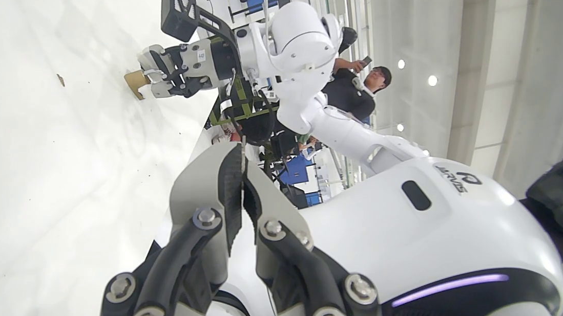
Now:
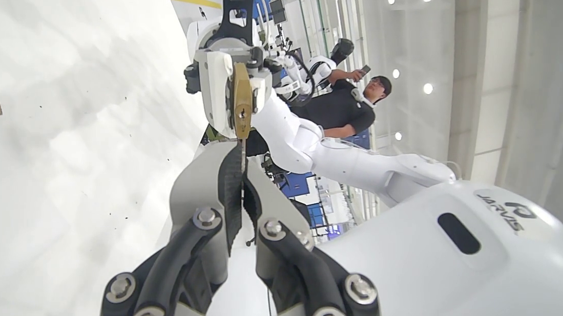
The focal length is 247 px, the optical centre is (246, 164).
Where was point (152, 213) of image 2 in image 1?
[168, 175]
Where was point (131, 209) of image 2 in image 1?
[154, 168]
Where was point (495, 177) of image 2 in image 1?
[493, 171]
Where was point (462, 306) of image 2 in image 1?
[411, 248]
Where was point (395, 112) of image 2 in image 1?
[398, 103]
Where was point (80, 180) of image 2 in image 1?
[116, 141]
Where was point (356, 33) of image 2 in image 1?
[363, 21]
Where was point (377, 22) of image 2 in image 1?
[385, 10]
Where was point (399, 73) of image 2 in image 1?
[405, 64]
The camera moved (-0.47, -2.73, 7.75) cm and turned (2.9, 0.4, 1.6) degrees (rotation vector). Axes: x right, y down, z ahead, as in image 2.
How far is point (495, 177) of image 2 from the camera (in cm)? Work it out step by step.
Match in image 1: (493, 171)
Lens distortion: too large to triangulate
Estimated depth ≈ 428.0 cm
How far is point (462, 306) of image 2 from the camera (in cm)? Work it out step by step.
Match in image 1: (411, 248)
Lens distortion: too large to triangulate
Estimated depth ≈ 24.7 cm
